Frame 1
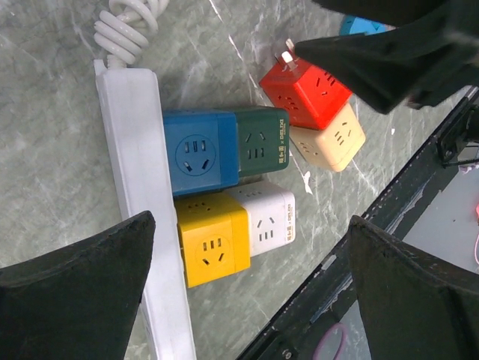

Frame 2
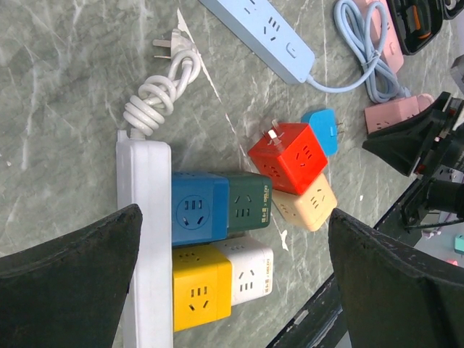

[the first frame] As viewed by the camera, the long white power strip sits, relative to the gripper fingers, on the left.
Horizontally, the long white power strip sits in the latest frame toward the left.
